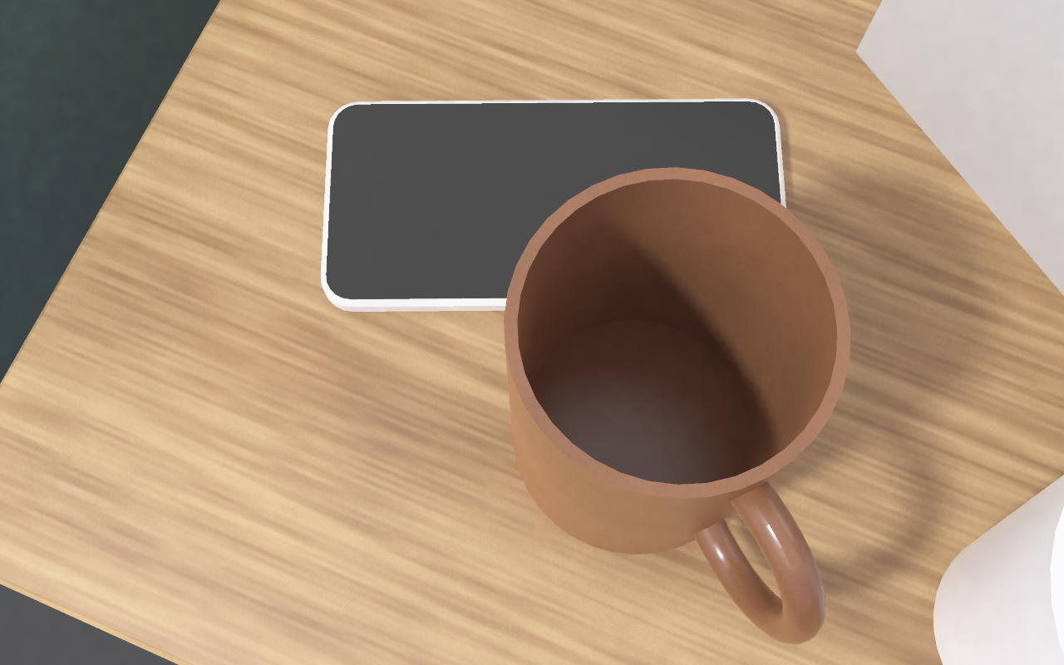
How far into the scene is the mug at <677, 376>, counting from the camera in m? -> 0.359 m
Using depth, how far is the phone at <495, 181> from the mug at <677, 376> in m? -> 0.088 m
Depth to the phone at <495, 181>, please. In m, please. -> 0.375 m
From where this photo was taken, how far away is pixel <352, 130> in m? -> 0.380 m
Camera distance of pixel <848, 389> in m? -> 0.362 m
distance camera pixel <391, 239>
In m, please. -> 0.368 m
